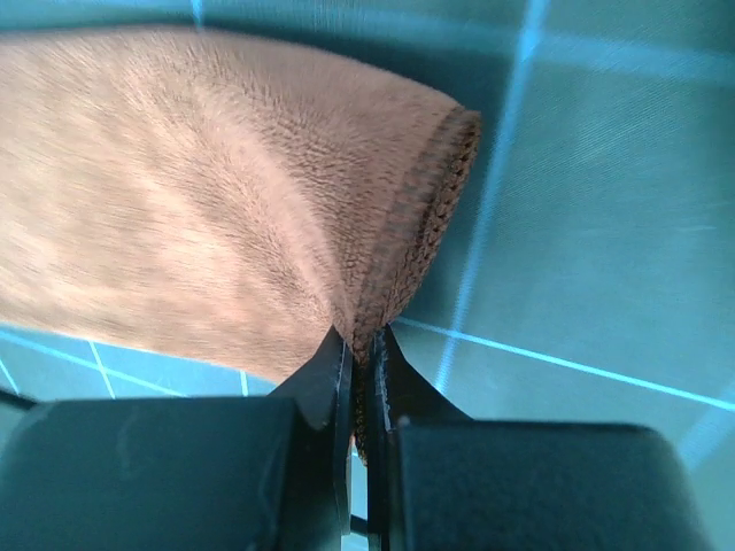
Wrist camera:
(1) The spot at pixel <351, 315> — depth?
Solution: 12.0 cm.
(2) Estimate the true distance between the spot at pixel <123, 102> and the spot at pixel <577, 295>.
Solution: 18.0 cm.
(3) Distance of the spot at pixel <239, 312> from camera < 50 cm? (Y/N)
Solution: Y.
